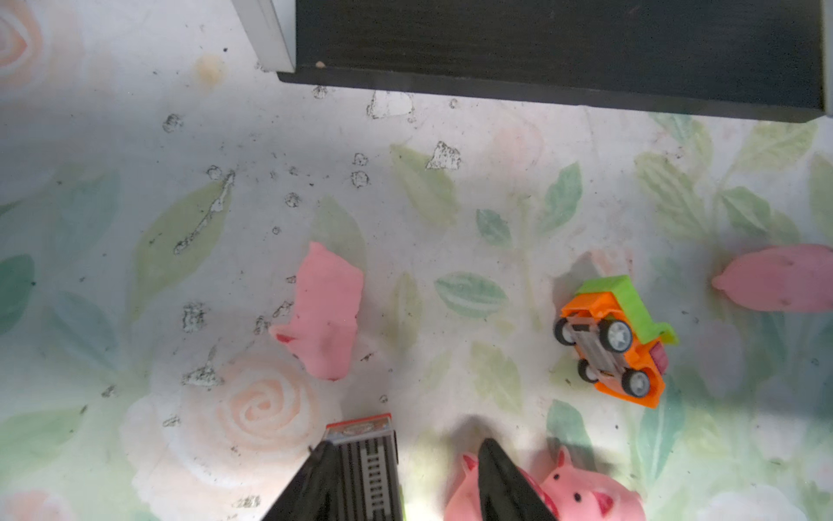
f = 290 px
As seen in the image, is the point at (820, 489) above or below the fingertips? below
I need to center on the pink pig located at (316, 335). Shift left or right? left
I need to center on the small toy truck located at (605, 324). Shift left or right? right
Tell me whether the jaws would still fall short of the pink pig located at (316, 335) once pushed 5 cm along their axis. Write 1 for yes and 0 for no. 0
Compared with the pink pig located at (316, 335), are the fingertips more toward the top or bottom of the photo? bottom
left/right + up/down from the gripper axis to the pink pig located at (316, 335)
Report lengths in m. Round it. left by 0.03 and up by 0.03
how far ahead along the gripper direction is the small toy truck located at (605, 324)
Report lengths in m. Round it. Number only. 0.04
